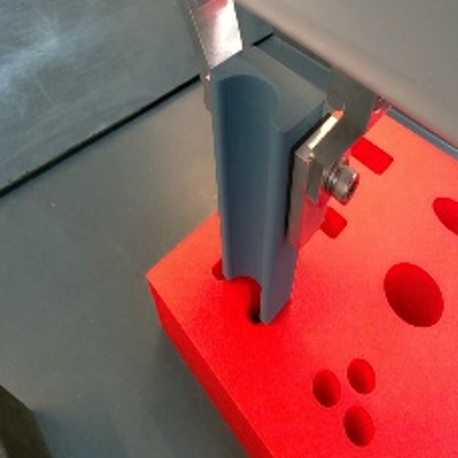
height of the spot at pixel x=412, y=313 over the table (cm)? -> Approx. 2.1 centimetres
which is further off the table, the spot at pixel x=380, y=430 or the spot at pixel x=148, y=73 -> The spot at pixel x=380, y=430
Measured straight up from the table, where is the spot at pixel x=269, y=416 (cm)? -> Approx. 5.0 centimetres
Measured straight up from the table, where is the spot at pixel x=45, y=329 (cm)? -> Approx. 0.0 centimetres
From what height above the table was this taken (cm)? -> Approx. 21.0 centimetres
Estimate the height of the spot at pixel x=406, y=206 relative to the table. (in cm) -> Approx. 4.9 centimetres
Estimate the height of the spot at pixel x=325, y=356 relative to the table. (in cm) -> Approx. 5.0 centimetres
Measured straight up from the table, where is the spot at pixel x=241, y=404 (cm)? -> Approx. 5.0 centimetres
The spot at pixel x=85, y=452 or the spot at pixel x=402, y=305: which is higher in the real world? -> The spot at pixel x=402, y=305
